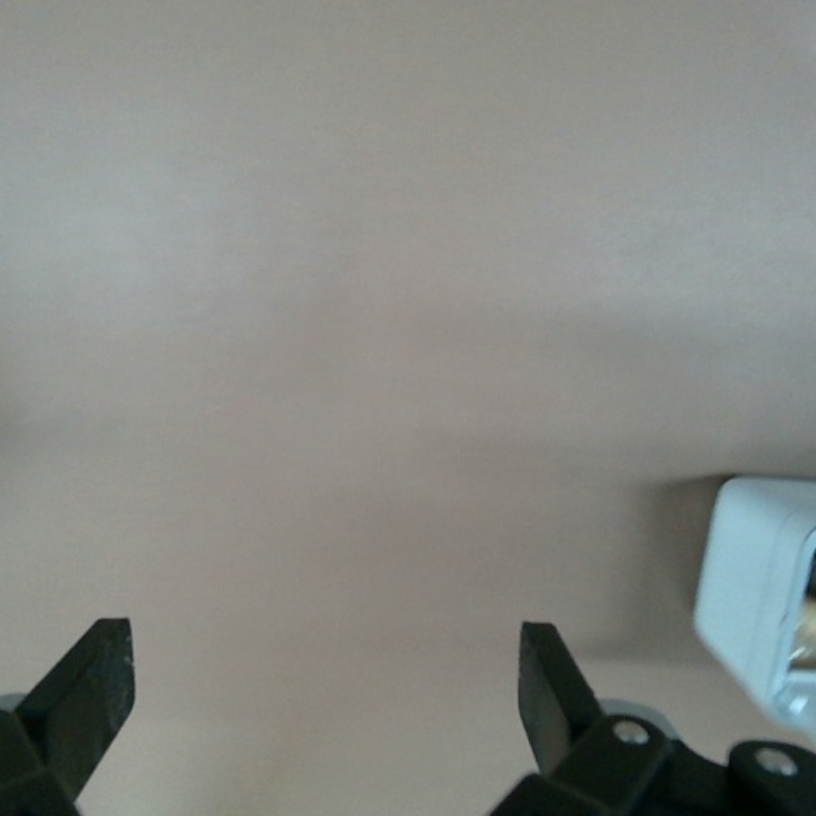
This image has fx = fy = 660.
<question>How far off are the gripper fingertips from the bin at pixel (769,570)? Measure in mm.</question>
<answer>about 408 mm</answer>
